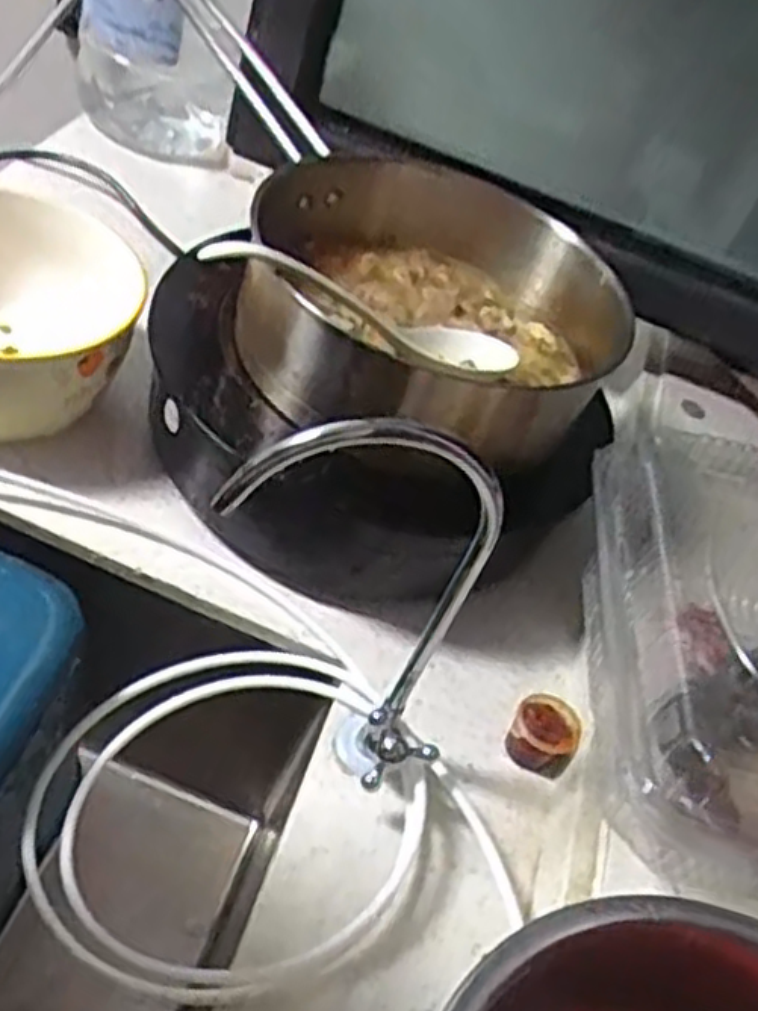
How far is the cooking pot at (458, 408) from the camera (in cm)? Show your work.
Endpoints: (244, 266), (631, 350)
Actual span ≈ 26.0 cm
Span in pixels = √((631 − 244)² + (350 − 266)²) = 396 px
Focal length ≈ 980 px
Distance = focal length × actual span / span in pixels = 980 × 26.0 / 396 = 64.3 cm
